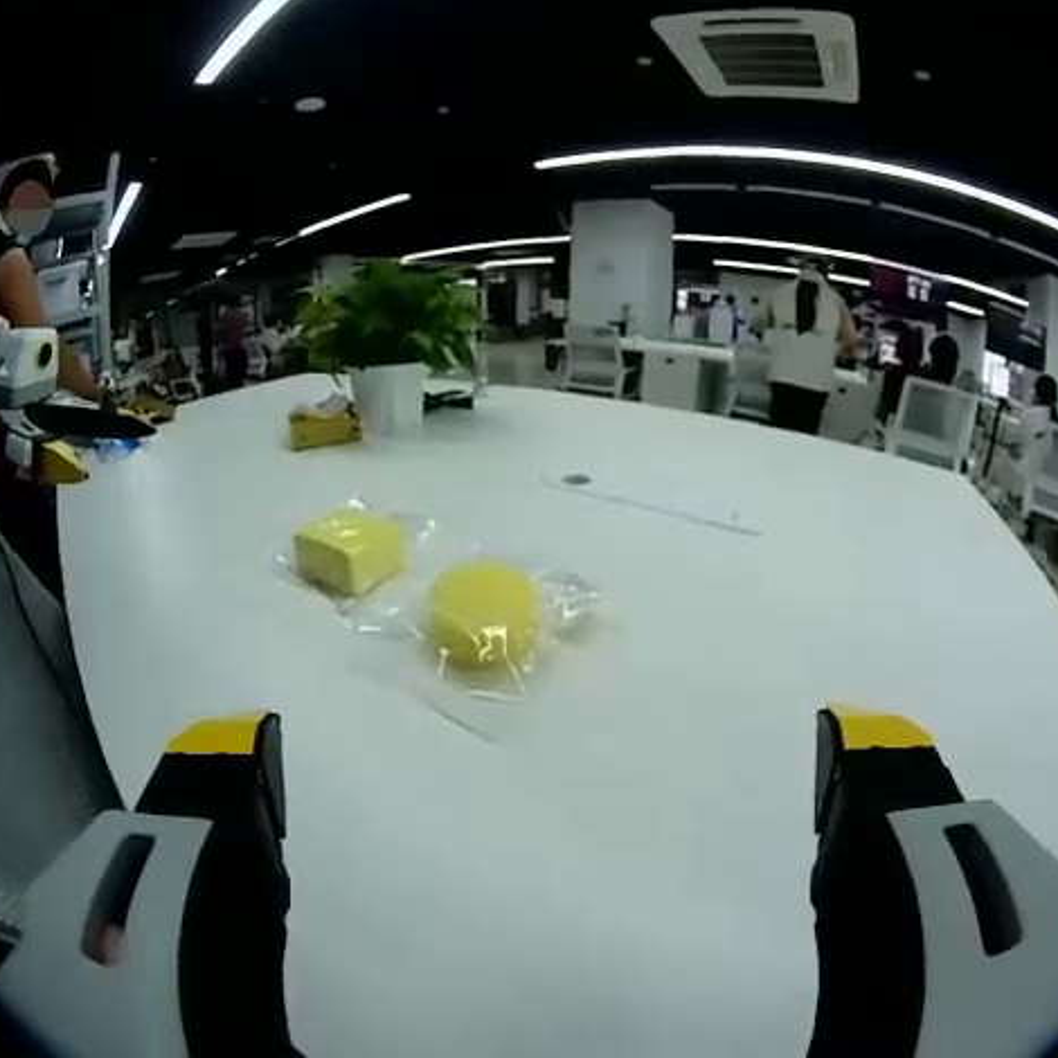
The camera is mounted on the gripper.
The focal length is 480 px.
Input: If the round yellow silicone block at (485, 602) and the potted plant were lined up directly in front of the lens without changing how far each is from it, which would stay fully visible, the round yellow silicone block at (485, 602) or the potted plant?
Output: the round yellow silicone block
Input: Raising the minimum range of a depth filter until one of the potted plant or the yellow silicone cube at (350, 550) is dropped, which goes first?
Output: the yellow silicone cube
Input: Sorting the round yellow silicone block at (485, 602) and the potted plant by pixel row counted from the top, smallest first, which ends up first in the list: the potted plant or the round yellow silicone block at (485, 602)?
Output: the potted plant
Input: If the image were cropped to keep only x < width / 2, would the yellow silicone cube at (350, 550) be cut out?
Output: no
